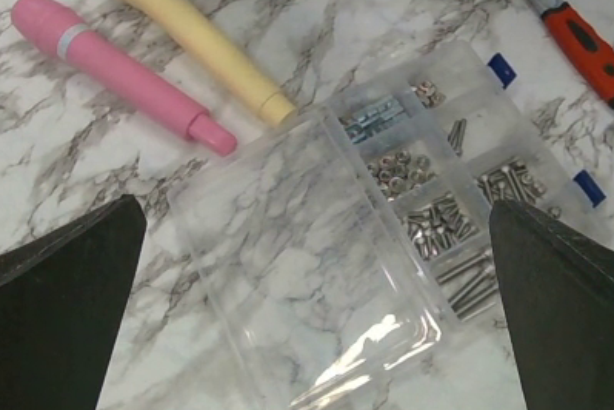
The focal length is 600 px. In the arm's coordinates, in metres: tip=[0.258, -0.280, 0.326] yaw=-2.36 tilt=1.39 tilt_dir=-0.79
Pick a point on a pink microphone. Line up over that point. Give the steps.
Pink microphone: at (50, 25)
Where the gripper would land: (334, 386)
Offset right in the image ≈ -0.241 m
Offset up in the image ≈ 0.279 m
Image right, in the arm's axes = (cos(yaw), sin(yaw)) = (cos(-2.36), sin(-2.36)) = (-0.710, -0.704)
Image up, in the arm's axes = (-sin(yaw), cos(yaw)) = (0.704, -0.710)
Move = offset right × image right + offset up × image up = -0.241 × (-0.710, -0.704) + 0.279 × (0.704, -0.710) = (0.368, -0.028) m
Goal = tip + move = (0.258, -0.280) + (0.368, -0.028) = (0.626, -0.308) m
Length of the move = √(0.368² + (-0.028)²) = 0.369 m
Lined up to begin with (within 0.02 m)? 0.369 ≥ 0.02, so no
